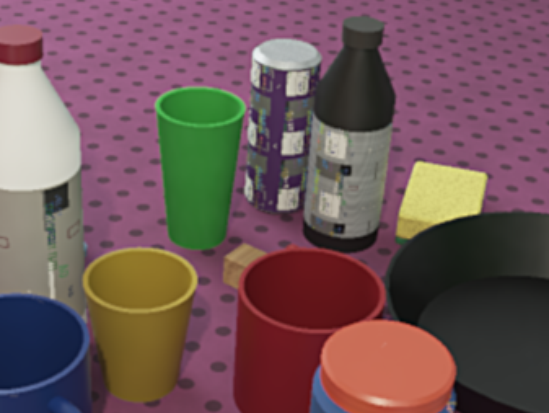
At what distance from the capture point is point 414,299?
0.77 m

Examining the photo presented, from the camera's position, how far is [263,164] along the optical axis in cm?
86.4

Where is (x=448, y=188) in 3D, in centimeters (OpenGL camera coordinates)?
(14.2, 1.5, -88.8)

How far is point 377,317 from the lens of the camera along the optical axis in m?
0.64

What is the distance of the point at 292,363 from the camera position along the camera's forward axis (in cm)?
63.2

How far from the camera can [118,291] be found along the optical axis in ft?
2.28

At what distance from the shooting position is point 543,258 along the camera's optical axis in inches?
32.55

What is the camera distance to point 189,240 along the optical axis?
0.83 metres

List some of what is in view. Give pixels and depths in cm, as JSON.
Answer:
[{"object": "can", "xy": [281, 124], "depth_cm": 84.3}]

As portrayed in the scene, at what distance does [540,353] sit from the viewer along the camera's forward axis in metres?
0.75
